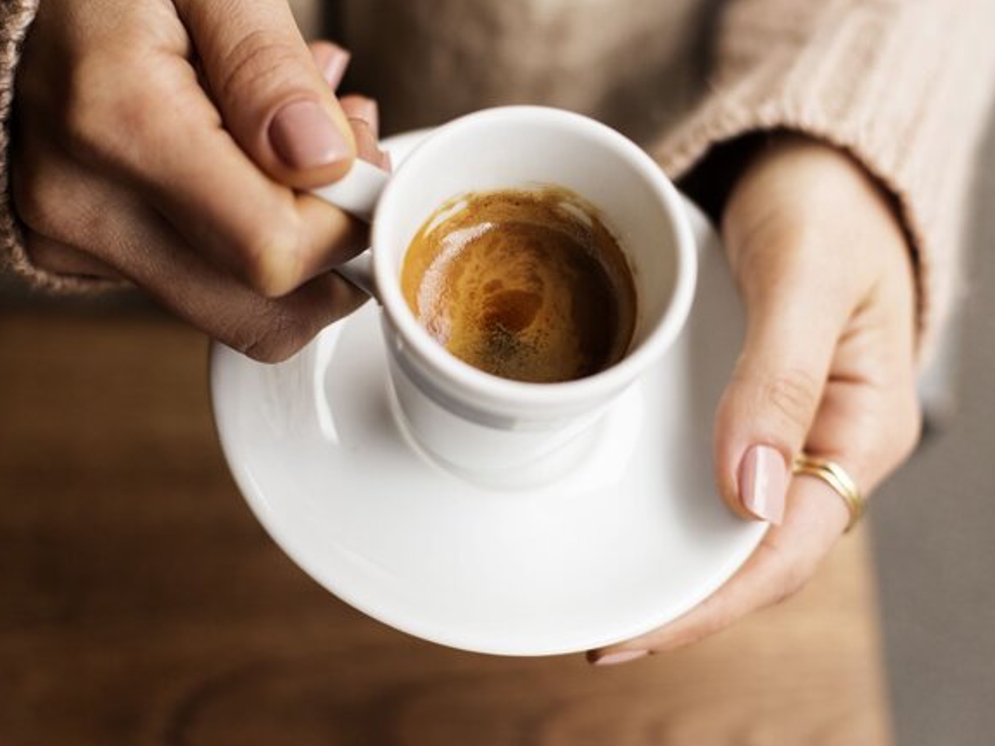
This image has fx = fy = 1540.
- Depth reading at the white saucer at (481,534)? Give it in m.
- 0.33 m
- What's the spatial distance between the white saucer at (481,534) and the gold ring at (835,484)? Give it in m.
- 0.09 m
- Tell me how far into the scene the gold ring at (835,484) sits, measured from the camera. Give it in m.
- 0.35 m
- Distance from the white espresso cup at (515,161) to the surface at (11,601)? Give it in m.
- 0.17 m
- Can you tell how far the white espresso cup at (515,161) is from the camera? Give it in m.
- 0.31 m
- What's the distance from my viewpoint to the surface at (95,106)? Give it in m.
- 0.28 m
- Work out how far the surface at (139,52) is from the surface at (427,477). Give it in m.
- 0.11 m
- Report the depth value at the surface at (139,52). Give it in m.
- 0.28 m
